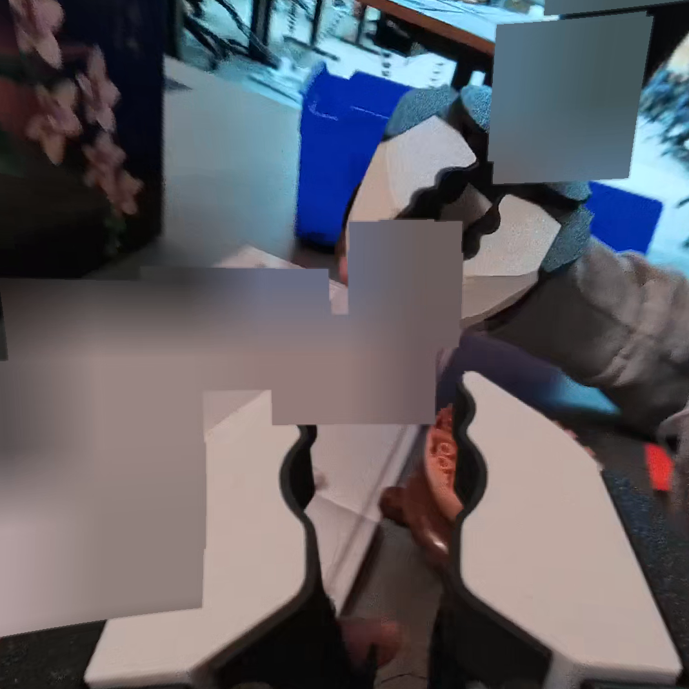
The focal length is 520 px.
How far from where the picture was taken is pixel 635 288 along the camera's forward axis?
0.299 metres

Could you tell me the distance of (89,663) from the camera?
6.1 cm

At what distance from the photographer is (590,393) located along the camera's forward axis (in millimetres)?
367

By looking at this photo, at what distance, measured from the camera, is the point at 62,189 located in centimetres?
29.6

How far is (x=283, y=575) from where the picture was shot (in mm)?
72

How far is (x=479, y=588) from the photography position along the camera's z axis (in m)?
0.067

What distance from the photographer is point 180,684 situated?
2.31 inches

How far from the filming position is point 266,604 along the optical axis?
0.221ft

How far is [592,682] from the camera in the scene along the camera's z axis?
5.4 cm

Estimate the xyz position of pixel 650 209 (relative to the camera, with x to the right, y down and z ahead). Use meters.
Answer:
(0.235, -0.098, 0.396)
